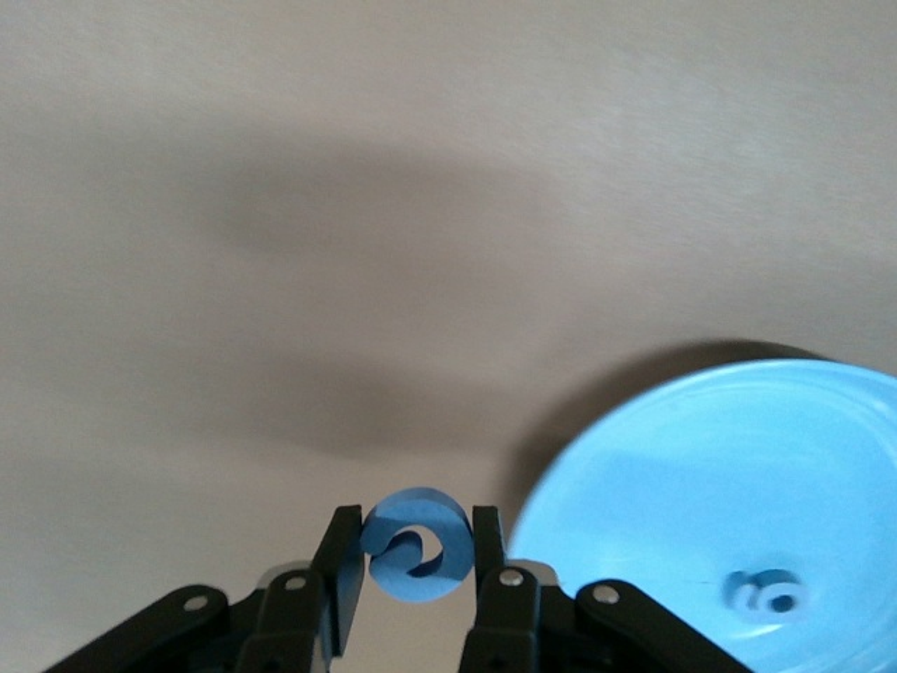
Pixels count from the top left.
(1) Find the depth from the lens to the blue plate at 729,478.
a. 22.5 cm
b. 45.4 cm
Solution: a.
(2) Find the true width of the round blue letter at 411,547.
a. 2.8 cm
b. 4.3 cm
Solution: a.
